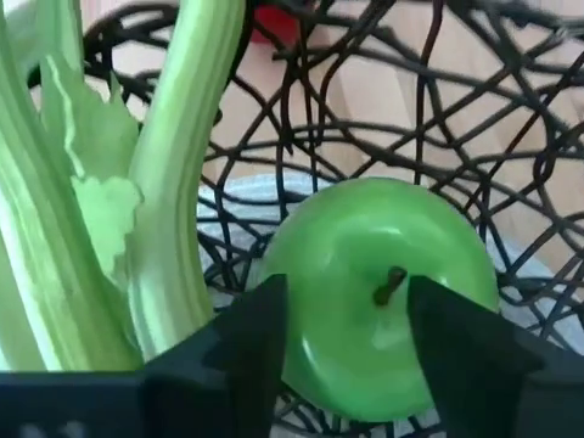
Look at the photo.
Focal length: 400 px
Which direction, left or right in the image, do you nudge the apple at (371, 303) to move it nearer the celery at (20, 183)? left
Which vertical edge of the frame is the closest one to the celery at (20, 183), left or right? left
